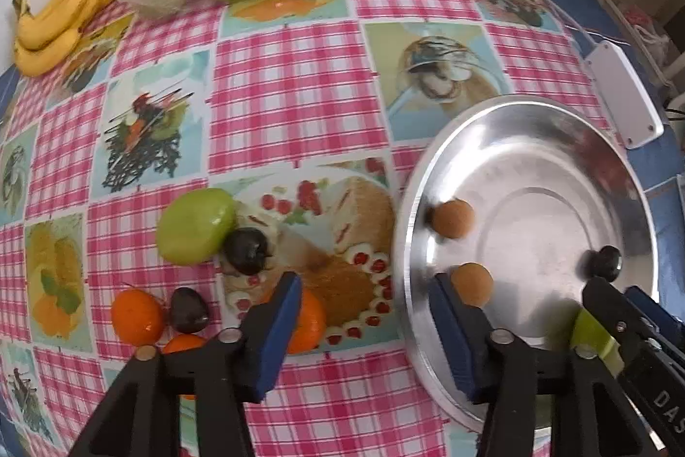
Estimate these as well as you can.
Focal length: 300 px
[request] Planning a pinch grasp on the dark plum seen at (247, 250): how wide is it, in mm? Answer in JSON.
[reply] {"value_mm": 28}
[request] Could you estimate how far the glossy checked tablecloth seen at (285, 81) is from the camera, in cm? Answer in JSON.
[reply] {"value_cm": 20.7}
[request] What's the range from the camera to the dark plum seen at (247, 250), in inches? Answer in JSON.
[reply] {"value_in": 6.1}
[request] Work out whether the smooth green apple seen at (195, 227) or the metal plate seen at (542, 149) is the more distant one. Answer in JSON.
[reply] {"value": "metal plate"}
